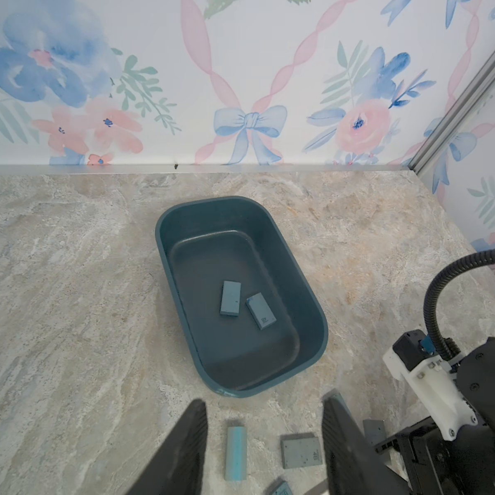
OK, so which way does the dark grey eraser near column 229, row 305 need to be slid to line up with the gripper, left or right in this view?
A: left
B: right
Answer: B
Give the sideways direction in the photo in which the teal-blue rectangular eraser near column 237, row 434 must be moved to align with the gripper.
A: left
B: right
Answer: B
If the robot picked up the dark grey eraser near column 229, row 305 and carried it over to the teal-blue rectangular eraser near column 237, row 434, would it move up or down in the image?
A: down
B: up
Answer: A
